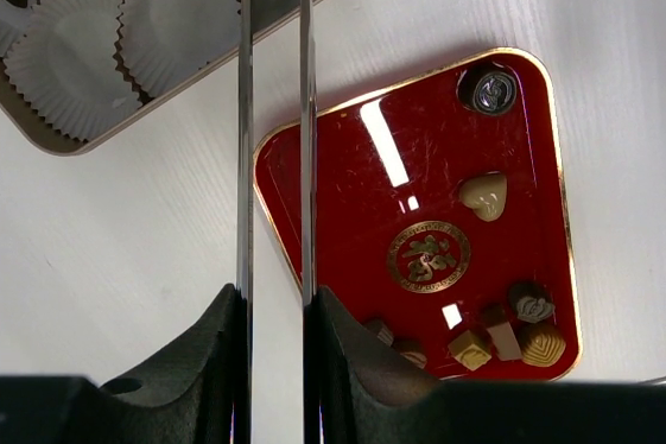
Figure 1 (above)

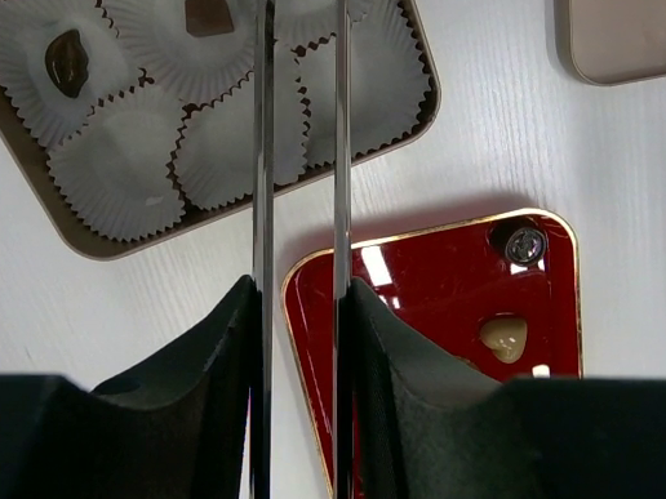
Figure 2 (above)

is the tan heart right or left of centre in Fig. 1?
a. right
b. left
a
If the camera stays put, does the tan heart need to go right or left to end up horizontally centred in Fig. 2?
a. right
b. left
b
